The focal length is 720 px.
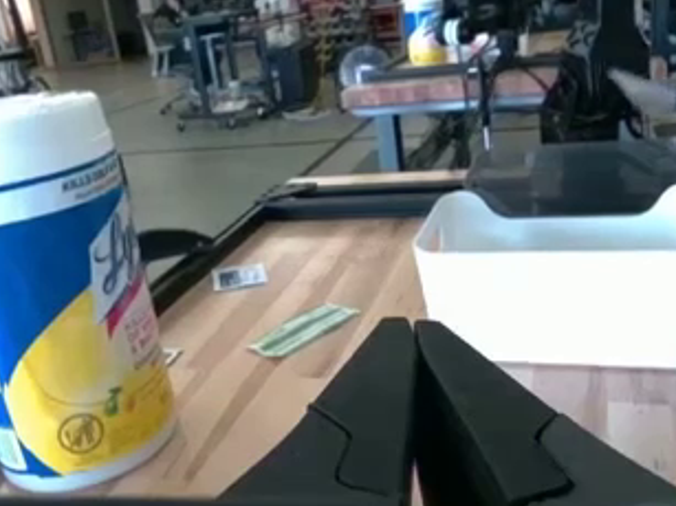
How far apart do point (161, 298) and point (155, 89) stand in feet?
15.59

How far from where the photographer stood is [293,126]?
4668mm

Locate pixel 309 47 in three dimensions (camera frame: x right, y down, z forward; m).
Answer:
(-0.196, -1.411, 4.857)

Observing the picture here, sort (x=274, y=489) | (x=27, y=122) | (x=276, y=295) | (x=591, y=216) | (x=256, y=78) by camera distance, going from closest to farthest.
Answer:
1. (x=274, y=489)
2. (x=27, y=122)
3. (x=591, y=216)
4. (x=276, y=295)
5. (x=256, y=78)

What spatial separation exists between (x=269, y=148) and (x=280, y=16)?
3.932ft

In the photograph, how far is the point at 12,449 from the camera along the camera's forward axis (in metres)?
0.39

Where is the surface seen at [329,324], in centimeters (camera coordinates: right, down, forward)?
(-0.7, 5.5, 55.9)

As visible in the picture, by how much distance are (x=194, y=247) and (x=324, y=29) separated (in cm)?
443.0

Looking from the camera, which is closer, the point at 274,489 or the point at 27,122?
the point at 274,489

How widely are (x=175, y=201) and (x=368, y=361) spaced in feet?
11.11

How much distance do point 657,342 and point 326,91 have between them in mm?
4758

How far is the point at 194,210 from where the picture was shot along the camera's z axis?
3.17 m

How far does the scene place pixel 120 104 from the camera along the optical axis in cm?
508.0

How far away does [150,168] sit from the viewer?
13.507 ft

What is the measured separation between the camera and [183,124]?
5194 mm

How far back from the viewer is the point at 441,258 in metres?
0.44

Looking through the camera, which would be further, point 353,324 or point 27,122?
point 353,324

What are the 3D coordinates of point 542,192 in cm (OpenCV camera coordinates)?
(16.2, -4.8, 55.9)

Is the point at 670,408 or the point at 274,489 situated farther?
the point at 670,408

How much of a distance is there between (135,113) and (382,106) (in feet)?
12.17

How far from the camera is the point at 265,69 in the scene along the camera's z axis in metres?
4.79

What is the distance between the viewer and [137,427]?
41.0 centimetres

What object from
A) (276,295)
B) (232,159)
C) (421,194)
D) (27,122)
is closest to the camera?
(27,122)
